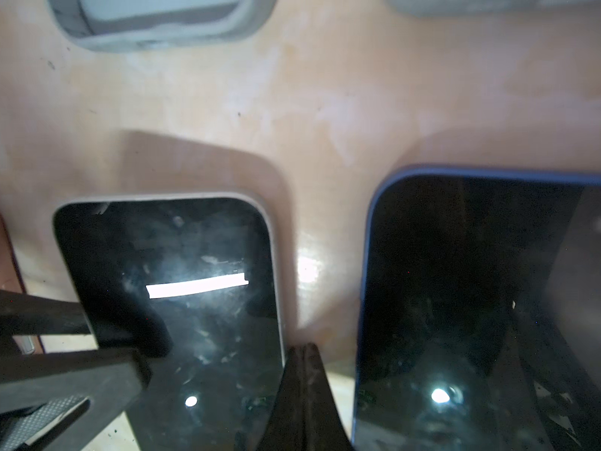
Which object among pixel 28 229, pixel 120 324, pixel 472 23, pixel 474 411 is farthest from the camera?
pixel 28 229

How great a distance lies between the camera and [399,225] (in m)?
0.06

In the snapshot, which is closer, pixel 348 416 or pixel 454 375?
pixel 454 375

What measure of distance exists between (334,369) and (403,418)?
0.085ft

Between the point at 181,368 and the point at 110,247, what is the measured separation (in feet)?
0.16

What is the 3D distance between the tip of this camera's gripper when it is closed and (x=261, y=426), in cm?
3.4

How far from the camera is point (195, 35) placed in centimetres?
6.9

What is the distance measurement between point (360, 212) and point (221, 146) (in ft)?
0.16

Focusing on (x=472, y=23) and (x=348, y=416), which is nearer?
(x=472, y=23)

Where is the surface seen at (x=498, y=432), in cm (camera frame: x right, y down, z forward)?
(5.5, 5.4, 7.2)

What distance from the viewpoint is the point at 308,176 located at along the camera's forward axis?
2.93 inches

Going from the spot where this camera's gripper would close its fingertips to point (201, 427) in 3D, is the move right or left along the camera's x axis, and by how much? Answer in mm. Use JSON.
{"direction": "left", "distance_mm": 41}

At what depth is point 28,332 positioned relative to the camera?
0.10 meters

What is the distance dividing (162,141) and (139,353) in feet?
0.24

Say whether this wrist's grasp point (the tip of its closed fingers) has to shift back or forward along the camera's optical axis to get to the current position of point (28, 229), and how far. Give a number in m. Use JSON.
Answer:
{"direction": "forward", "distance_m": 0.045}

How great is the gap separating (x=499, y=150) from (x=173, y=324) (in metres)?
0.11

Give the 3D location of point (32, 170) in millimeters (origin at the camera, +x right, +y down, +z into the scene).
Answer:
(-129, -25, 122)

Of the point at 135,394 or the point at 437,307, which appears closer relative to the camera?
the point at 437,307

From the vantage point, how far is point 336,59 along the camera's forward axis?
6.2cm

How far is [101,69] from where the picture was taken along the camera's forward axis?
8.8 centimetres

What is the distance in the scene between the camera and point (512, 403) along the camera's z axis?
2.65 inches

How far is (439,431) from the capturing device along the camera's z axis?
0.08 meters

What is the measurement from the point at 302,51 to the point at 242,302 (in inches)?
2.80

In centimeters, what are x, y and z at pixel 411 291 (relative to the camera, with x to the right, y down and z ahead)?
(2.9, 1.6, 6.5)

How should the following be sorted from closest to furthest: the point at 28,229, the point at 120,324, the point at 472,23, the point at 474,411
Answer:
the point at 472,23 < the point at 474,411 < the point at 120,324 < the point at 28,229

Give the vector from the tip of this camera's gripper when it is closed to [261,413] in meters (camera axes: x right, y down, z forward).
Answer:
(-0.015, 0.023, 0.006)

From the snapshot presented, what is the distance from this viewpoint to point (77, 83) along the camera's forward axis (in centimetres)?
9.4
